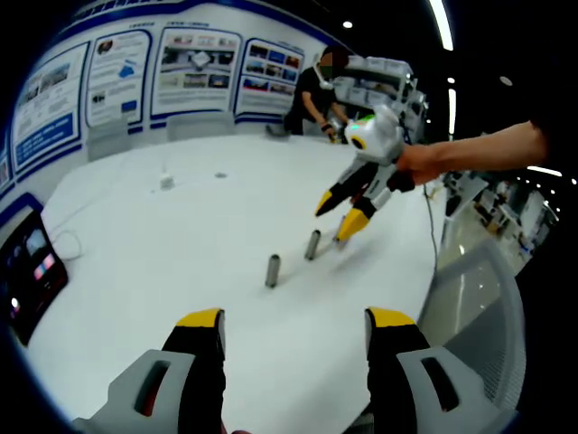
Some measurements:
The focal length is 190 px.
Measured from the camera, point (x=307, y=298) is 25.5 cm away.
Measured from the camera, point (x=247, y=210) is 41.3 cm away.
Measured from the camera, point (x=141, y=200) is 36.3 cm away.
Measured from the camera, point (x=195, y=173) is 52.9 cm away.
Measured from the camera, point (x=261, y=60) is 173.2 cm away.
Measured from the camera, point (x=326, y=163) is 85.7 cm away.
